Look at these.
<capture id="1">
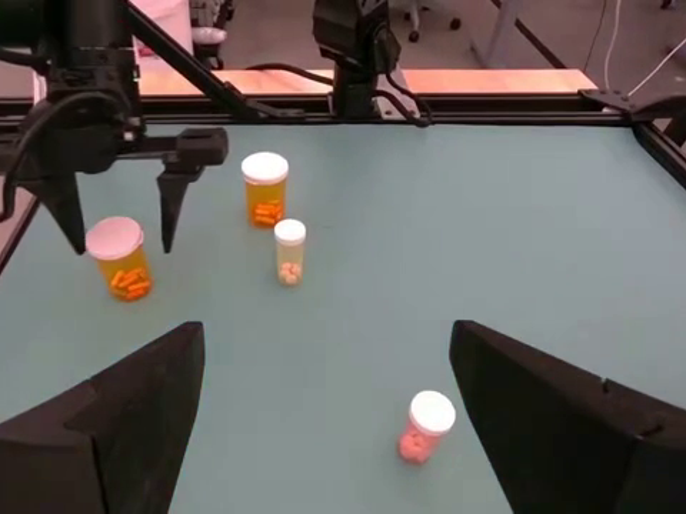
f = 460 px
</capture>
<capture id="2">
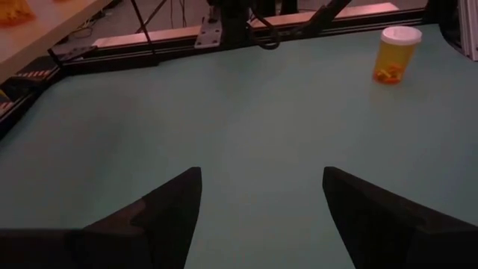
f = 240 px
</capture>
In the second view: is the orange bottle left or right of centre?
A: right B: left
A
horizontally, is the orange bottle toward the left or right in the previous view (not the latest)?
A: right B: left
B
